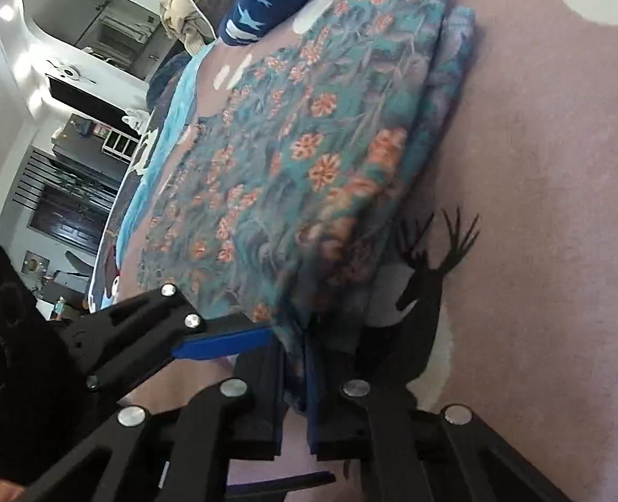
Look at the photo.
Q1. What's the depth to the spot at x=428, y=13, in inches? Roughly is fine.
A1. 5 inches from the camera.

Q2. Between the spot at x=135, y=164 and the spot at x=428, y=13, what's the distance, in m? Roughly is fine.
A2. I'd say 1.17 meters.

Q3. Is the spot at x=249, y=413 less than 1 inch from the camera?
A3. No.

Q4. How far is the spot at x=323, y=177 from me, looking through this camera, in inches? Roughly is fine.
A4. Depth: 6 inches.

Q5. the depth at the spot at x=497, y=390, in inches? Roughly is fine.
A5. Looks like 3 inches.

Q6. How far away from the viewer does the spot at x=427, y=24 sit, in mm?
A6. Roughly 127 millimeters from the viewpoint.

